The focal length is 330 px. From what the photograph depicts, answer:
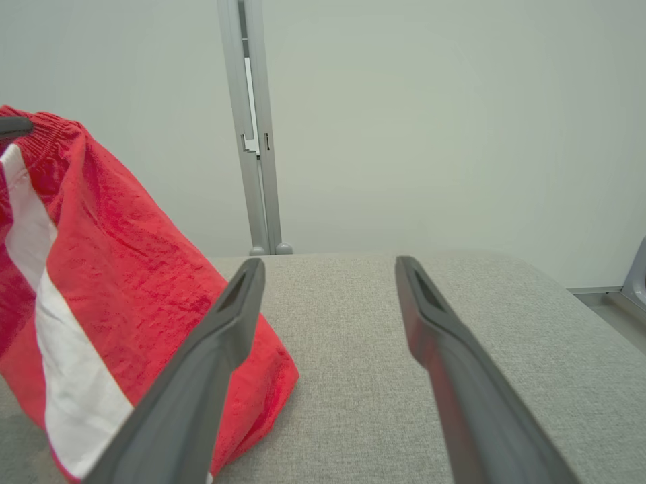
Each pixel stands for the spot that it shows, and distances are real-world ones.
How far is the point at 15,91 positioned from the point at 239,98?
1.300ft

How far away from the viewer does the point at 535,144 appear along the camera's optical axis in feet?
2.126

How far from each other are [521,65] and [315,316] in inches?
22.97

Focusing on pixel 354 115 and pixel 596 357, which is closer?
pixel 596 357

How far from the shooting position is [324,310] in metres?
0.334

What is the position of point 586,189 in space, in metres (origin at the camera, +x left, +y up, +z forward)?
(-0.560, 0.111, 0.699)

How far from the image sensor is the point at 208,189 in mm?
668

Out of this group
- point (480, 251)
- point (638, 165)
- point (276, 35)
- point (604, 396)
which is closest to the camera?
point (604, 396)

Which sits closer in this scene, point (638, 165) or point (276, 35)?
point (276, 35)

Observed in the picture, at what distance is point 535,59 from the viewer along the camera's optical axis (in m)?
0.571

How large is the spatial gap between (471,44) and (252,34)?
0.377 m

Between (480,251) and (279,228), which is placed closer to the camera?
(480,251)

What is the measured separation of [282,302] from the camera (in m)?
0.346

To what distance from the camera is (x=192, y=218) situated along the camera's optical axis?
0.689 meters

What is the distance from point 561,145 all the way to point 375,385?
65.8cm

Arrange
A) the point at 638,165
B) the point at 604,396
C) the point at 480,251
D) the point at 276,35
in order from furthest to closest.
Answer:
the point at 638,165 → the point at 276,35 → the point at 480,251 → the point at 604,396

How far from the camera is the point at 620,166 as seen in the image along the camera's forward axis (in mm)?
676

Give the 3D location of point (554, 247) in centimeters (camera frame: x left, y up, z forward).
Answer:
(-53.7, -1.3, 76.6)

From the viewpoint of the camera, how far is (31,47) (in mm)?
527

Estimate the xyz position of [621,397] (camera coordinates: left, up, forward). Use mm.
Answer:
(-227, -118, 246)

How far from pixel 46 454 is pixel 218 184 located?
529 millimetres

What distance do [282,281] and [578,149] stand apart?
66.1 centimetres

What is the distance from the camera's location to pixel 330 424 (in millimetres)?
226
